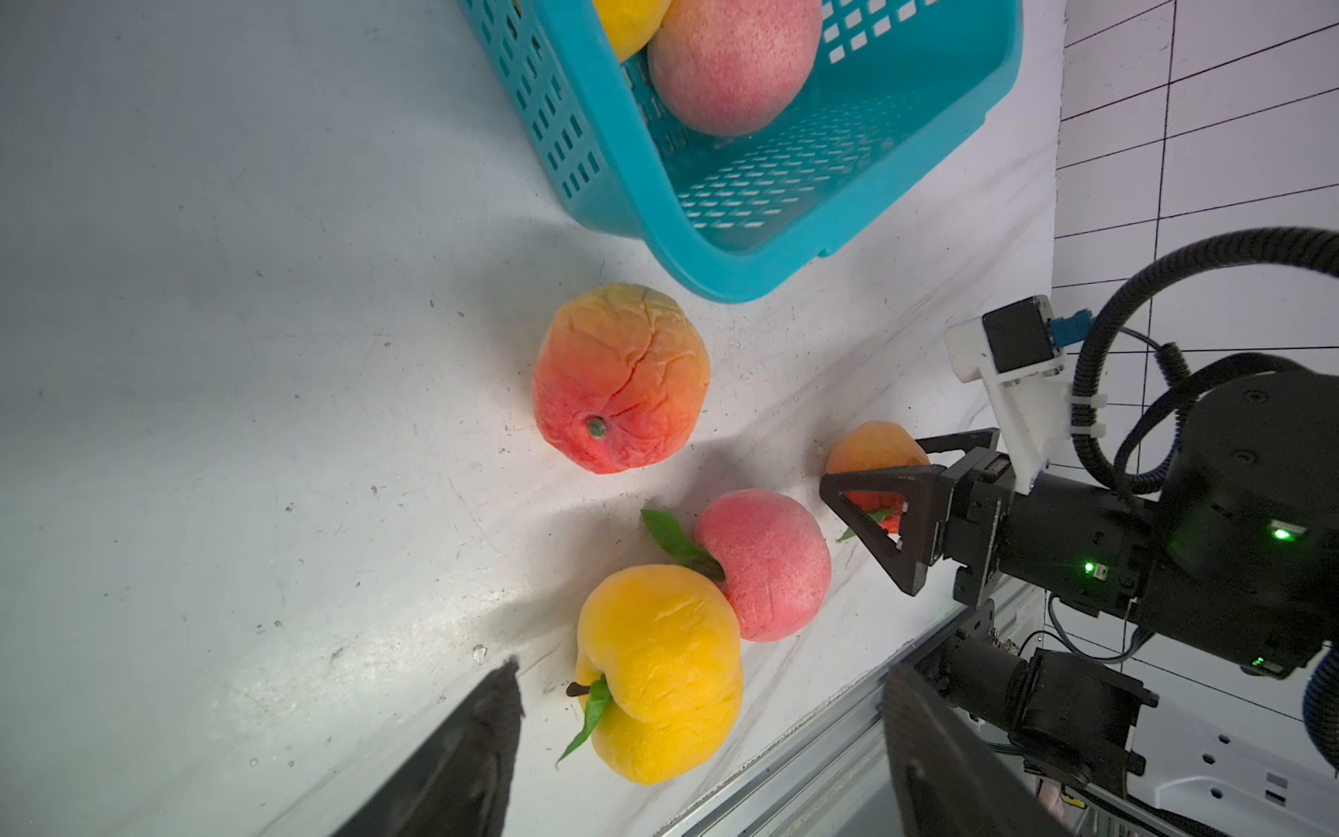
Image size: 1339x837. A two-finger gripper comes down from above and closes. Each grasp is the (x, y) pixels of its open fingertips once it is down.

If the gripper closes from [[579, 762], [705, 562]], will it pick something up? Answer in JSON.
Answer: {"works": true}

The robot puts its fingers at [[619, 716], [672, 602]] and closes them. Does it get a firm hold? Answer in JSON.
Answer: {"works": false, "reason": "too_narrow"}

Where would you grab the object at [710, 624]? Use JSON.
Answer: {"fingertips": [[586, 766], [713, 571]]}

